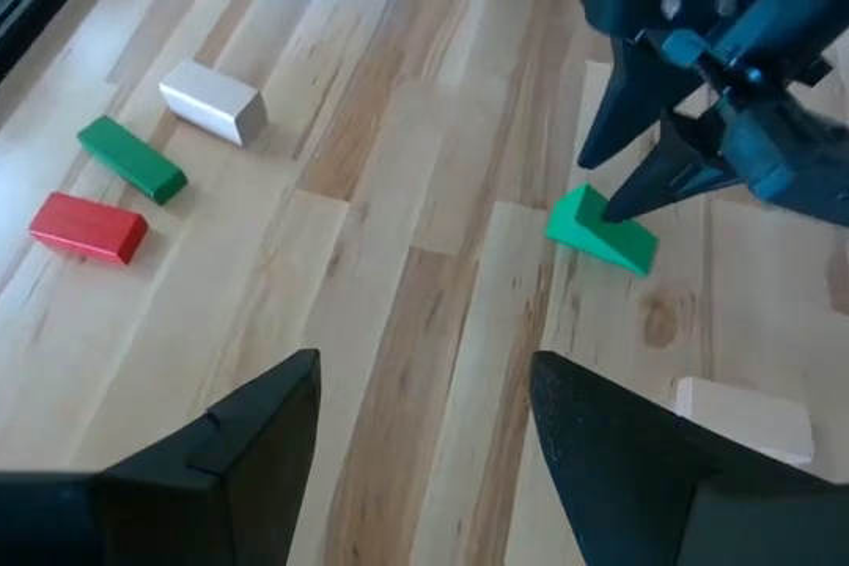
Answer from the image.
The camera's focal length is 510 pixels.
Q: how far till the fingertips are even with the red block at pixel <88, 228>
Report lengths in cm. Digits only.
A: 19.9
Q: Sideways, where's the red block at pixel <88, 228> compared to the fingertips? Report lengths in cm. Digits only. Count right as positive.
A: -18.9
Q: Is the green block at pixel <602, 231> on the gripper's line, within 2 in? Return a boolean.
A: False
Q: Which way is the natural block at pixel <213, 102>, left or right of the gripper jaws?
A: left
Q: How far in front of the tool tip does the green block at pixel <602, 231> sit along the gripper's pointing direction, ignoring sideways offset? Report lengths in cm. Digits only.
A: 20.0
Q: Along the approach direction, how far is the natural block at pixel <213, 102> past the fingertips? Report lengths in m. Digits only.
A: 0.248
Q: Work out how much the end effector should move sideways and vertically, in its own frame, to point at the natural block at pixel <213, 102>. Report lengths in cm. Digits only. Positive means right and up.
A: -12.2, 5.6
